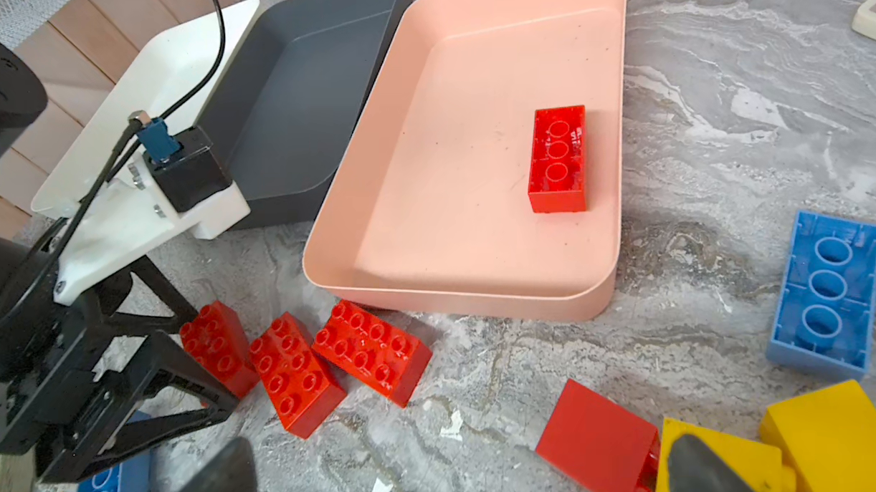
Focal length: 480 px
Query: Scanning the photo from top to bottom, which of the blue brick at pixel (826, 309) or the yellow brick at pixel (864, 490) would you reach last?
Result: The yellow brick
Query: If someone named the wrong side of the red lego at pixel (601, 442) for the yellow brick at pixel (864, 490) from the camera's view, which side would the error say: left or right?
Result: Left
Query: If a card slides sideways across the lens and the blue brick at pixel (826, 309) is still visible after the red lego at pixel (601, 442) is hidden, which side did the card come from, right or left?
Result: Left
Query: Viewing this photo on a small screen that starts at the top and scrolls down, which of the blue brick at pixel (826, 309) or the yellow brick at pixel (864, 490) comes into view first?
Result: The blue brick
